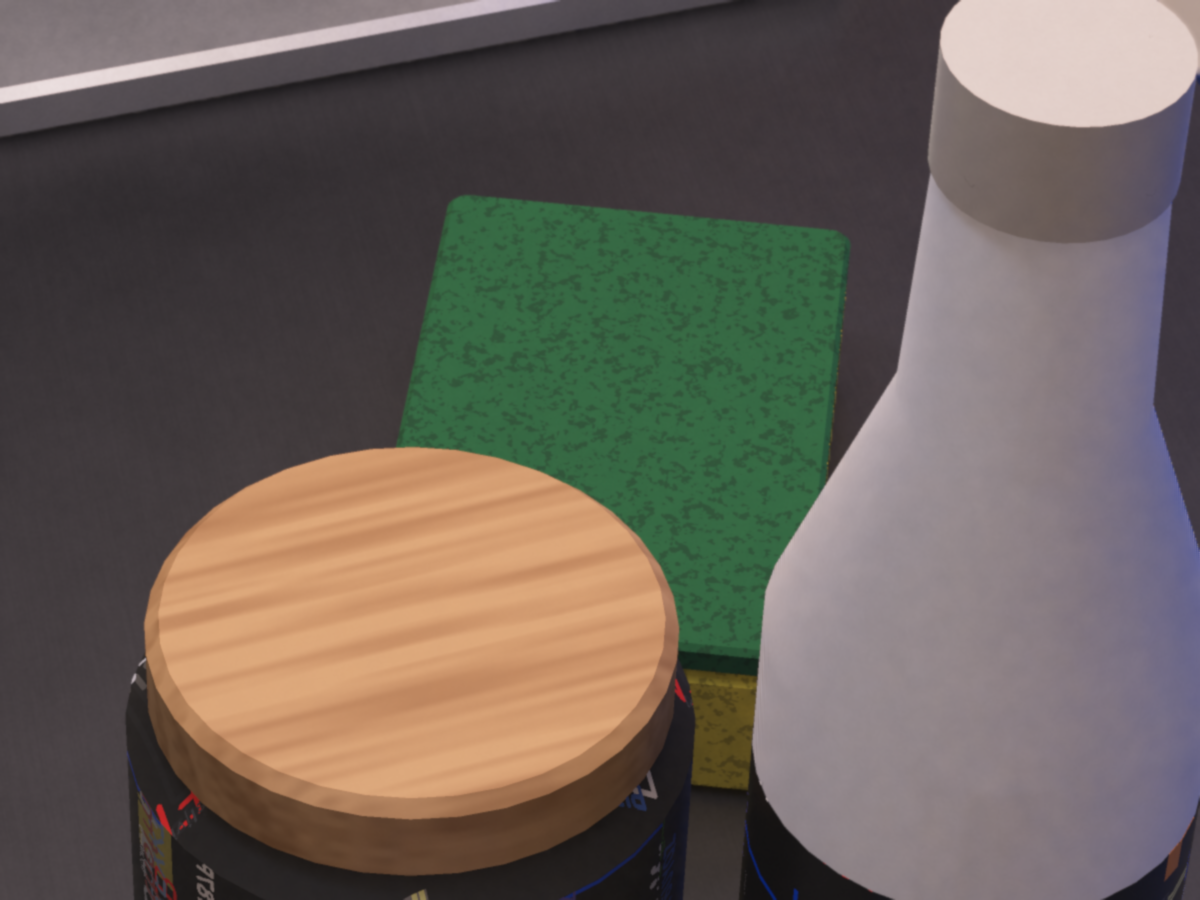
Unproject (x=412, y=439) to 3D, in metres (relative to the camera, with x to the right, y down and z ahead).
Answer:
(-0.032, -0.002, 0.767)

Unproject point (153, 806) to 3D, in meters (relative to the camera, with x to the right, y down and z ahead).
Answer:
(-0.062, 0.050, 0.629)

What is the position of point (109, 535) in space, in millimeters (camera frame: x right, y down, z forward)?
(-86, 15, 795)

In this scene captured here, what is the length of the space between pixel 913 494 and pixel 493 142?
34.1 cm

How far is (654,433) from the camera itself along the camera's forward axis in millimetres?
770

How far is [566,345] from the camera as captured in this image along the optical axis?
787 millimetres

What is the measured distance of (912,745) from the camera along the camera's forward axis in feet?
1.85

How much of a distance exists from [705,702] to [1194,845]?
85 millimetres

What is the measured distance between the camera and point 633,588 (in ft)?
2.09

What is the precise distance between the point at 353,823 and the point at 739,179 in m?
0.30

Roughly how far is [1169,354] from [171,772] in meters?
0.28

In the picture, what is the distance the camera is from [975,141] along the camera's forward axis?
1.707 feet

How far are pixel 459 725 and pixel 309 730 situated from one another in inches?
0.80

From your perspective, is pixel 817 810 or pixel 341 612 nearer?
pixel 817 810

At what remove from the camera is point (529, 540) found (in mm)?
643

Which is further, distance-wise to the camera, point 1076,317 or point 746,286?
point 746,286

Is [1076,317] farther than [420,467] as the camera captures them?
No

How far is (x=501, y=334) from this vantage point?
0.79 metres

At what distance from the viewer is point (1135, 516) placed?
55.6cm

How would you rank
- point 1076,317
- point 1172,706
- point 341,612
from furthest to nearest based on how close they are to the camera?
1. point 341,612
2. point 1172,706
3. point 1076,317

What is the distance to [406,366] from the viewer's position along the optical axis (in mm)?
833

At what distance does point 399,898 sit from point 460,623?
0.134 feet

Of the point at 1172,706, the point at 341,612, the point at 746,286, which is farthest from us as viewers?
the point at 746,286
